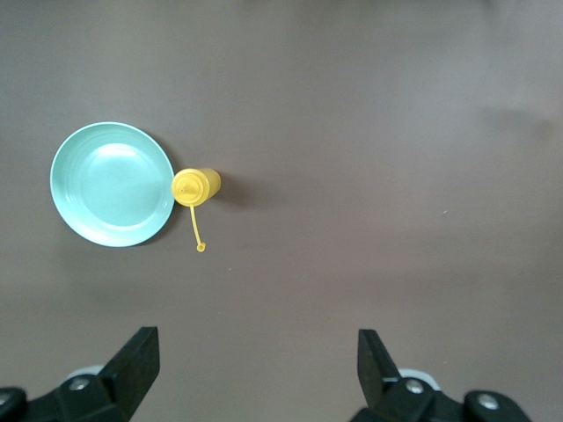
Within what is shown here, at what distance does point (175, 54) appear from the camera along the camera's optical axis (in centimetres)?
53.3

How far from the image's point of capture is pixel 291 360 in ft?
2.025

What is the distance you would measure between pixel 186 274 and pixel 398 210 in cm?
38.0

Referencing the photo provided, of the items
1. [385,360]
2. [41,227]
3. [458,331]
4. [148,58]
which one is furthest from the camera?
[458,331]

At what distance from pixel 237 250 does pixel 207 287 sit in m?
0.088

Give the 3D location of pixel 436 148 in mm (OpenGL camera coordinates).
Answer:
(253, 106, -560)

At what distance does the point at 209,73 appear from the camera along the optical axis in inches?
21.17

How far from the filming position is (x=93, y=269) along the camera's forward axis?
0.587m

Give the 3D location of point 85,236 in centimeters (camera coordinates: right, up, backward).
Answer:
(-32.2, -3.8, -54.9)

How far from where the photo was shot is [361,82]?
0.542 m

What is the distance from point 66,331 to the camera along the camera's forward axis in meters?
0.604

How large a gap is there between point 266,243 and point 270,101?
235 millimetres

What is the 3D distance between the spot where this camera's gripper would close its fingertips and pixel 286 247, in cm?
42.0

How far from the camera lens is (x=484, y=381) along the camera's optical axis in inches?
24.77

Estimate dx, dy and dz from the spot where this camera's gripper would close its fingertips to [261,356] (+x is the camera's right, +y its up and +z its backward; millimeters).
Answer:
(-29, -202, -451)

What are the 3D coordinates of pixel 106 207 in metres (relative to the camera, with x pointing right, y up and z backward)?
(-0.294, 0.009, -0.562)

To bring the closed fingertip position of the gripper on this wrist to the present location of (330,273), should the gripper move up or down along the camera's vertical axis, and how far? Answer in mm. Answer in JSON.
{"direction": "down", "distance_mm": 47}

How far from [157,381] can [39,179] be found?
409mm

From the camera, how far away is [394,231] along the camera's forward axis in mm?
581

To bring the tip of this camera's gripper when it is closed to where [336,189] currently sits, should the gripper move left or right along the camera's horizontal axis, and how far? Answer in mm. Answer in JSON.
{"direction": "right", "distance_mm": 99}

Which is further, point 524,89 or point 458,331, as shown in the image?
point 458,331

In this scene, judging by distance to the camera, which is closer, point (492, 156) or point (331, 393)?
point (492, 156)

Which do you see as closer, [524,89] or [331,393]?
[524,89]

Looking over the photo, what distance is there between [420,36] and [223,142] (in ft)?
1.169

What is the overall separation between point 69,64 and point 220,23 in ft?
0.816

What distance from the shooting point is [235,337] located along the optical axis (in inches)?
23.96

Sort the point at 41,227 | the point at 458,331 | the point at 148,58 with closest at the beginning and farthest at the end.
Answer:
the point at 148,58 < the point at 41,227 < the point at 458,331
